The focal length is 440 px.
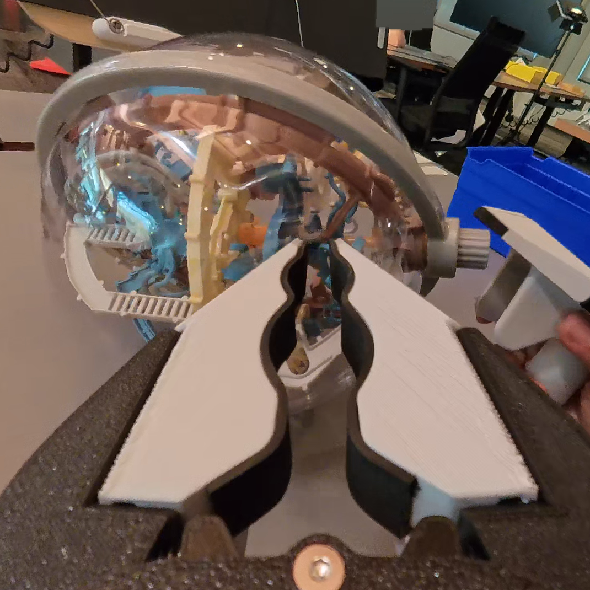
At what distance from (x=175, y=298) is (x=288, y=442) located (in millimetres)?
115

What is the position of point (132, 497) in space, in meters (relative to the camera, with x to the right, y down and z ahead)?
(-0.023, 0.029, 0.066)

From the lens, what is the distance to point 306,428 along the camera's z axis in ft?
0.930

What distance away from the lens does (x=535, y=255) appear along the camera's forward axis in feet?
0.679

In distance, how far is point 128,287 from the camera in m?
0.189

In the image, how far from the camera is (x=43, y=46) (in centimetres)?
287.9

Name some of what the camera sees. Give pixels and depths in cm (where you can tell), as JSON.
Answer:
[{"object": "ribbed knob", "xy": [464, 252], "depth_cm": 18.8}, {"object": "clear plastic sphere", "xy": [194, 171]}]

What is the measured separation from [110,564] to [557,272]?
215mm

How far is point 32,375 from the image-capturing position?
0.268m

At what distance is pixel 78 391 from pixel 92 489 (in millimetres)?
222

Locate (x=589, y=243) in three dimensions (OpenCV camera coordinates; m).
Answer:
(0.342, -0.059, 0.488)

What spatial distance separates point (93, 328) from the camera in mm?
306

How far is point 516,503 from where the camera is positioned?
0.204 ft

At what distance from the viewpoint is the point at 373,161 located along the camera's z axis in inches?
6.09
